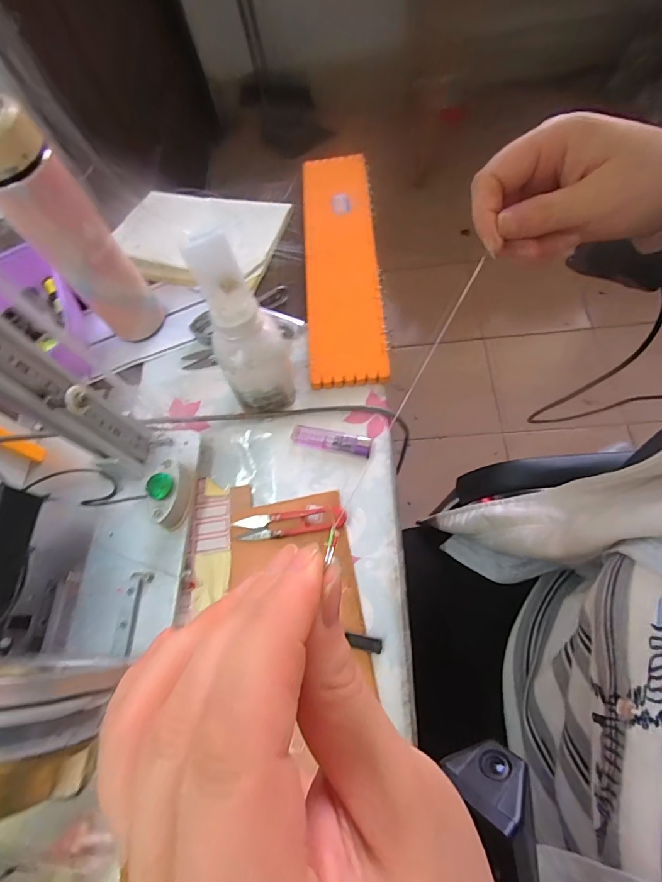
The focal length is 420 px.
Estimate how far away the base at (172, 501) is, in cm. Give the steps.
Edges: (170, 460), (170, 530)
Real size ≈ 6.2 cm
Size in pixels = 530 - 460 = 70 px
Depth = focal length * real size / size in pixels = 420 * 6.2 / 70 = 37.2 cm
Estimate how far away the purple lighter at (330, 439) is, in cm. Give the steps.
Edges: (291, 433), (370, 448)
Real size ≈ 7.7 cm
Size in pixels = sqrt((370 - 291)^2 + (448 - 433)^2) = 80 px
Depth = focal length * real size / size in pixels = 420 * 7.7 / 80 = 40.4 cm
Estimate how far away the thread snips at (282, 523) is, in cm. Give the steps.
Edges: (234, 530), (345, 512)
Real size ≈ 10.1 cm
Size in pixels = sqrt((345 - 234)^2 + (530 - 512)^2) = 112 px
Depth = focal length * real size / size in pixels = 420 * 10.1 / 112 = 37.9 cm
